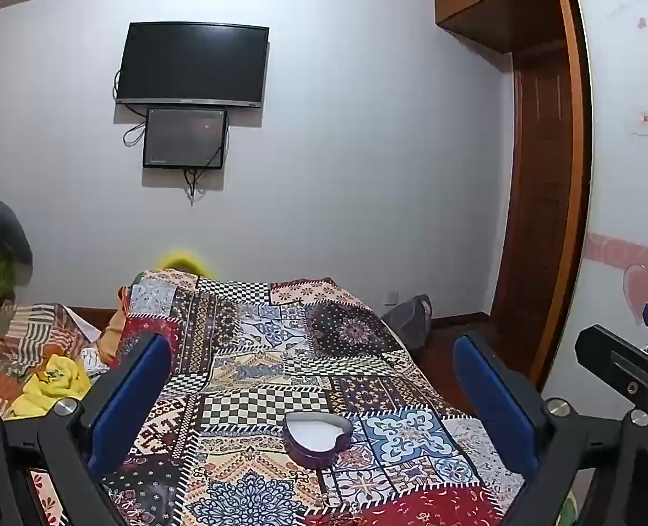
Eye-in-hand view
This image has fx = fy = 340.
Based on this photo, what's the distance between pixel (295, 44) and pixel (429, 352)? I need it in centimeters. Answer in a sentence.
distance from pixel (295, 44) to pixel (429, 352) is roughly 189.7 cm
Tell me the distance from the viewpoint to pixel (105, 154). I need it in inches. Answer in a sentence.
The distance between the lens and pixel (105, 154) is 53.2 in.
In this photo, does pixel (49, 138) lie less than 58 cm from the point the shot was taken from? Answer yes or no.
No
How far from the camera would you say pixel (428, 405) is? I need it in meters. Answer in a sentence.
In camera coordinates, pixel (428, 405) has a depth of 0.549 m.
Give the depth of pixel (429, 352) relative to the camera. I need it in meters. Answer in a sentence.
Pixel (429, 352) is at a depth of 1.927 m.
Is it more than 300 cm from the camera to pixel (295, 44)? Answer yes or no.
No
